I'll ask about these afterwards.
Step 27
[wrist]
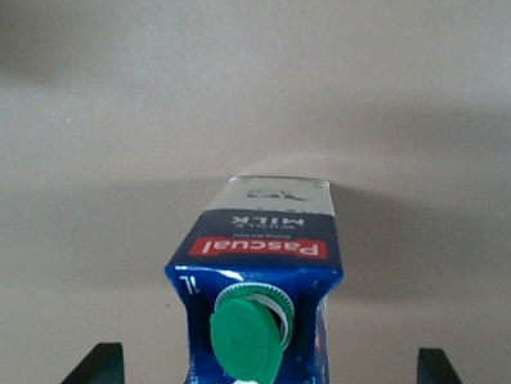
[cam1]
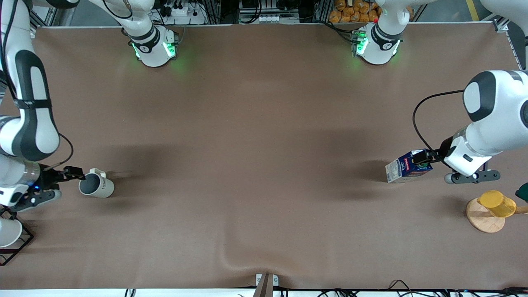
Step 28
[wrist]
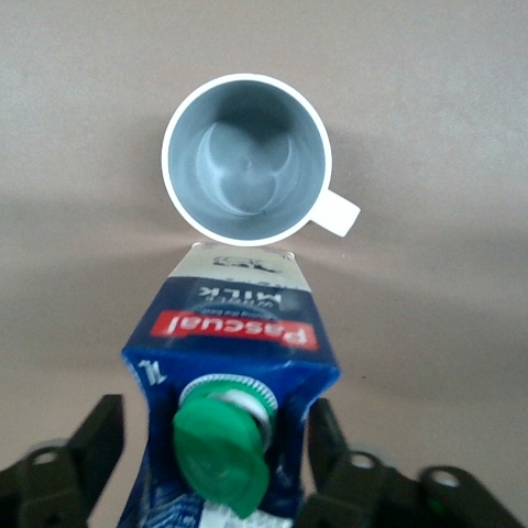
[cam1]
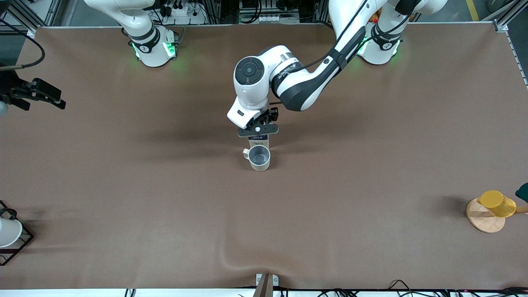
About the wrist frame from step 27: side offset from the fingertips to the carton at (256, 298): 7 mm left.
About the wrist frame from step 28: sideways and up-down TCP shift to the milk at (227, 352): 6 mm right; 38 mm up.
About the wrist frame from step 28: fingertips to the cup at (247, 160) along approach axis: 143 mm.
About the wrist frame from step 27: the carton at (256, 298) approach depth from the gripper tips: 27 mm.
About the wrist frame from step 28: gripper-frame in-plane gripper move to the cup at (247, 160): 14 mm right; 125 mm up.
